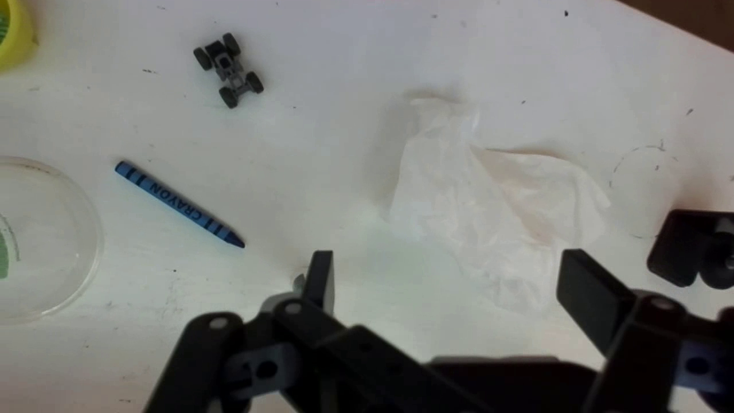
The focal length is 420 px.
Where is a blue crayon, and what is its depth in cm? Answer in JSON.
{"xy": [178, 203], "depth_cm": 25.5}
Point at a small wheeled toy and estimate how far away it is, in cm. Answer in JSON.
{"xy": [229, 70], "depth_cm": 24.8}
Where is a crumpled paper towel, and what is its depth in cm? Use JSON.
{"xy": [441, 190], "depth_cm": 25.9}
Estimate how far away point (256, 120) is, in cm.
26.8
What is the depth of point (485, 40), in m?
0.300
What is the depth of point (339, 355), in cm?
8.8
